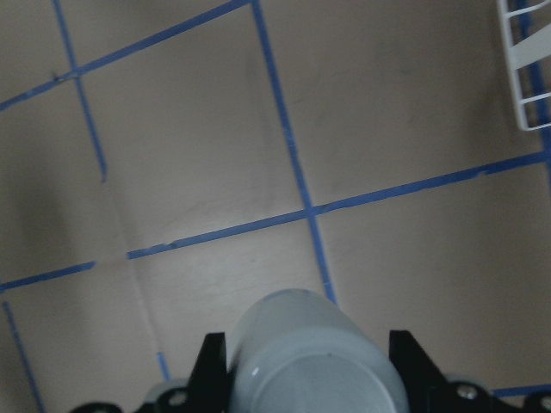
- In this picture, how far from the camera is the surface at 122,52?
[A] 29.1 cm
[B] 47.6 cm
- B
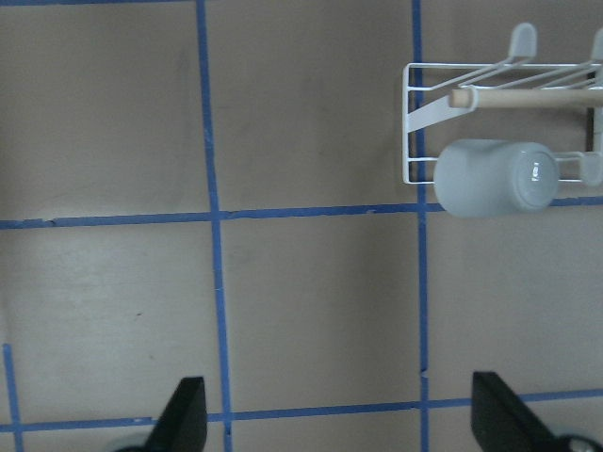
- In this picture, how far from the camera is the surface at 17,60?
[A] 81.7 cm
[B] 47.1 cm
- B
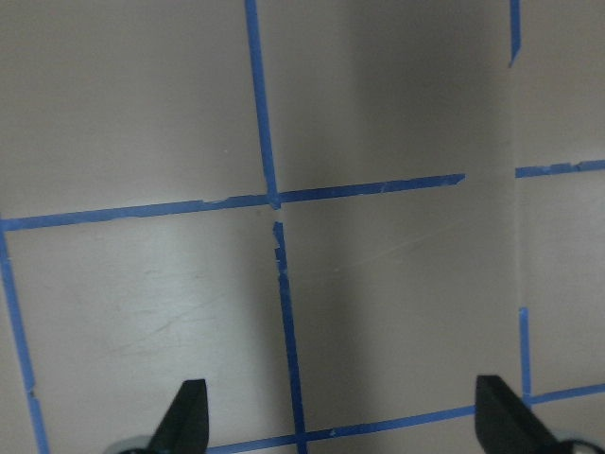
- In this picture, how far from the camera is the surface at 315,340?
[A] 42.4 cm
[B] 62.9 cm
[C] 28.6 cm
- A
